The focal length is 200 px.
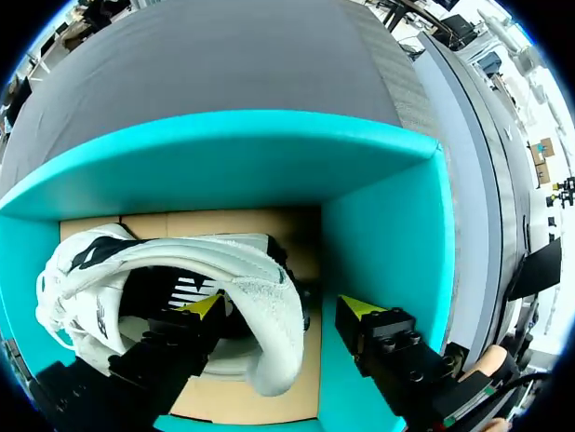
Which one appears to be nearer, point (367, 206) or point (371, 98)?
point (367, 206)

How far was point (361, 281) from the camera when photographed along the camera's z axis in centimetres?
11.0

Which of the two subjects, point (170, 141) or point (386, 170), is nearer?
point (170, 141)

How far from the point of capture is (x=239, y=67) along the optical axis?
0.195 meters

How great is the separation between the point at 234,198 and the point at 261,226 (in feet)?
0.182

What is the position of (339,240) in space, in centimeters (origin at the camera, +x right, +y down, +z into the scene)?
(3.9, 1.8, 14.4)

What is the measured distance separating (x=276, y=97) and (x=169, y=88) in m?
0.141

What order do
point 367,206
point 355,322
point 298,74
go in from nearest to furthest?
1. point 355,322
2. point 367,206
3. point 298,74

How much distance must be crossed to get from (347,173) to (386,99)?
0.244 metres

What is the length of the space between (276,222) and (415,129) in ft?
0.814

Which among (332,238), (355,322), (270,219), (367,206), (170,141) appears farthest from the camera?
(270,219)

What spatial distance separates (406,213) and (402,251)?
1.7 centimetres

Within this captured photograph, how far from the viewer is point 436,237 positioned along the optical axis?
0.184 ft

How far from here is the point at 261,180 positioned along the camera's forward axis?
0.288 ft

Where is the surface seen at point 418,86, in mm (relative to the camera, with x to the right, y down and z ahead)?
(251, -251, 251)

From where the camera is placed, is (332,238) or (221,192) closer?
(221,192)

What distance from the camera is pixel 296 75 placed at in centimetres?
20.5

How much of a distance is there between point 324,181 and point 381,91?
248mm

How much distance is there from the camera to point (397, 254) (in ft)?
0.259

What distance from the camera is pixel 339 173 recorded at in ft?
0.265

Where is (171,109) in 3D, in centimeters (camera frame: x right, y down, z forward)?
(-13.4, -12.7, 17.6)

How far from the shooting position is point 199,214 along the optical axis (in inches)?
6.58

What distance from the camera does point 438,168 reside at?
0.054 meters
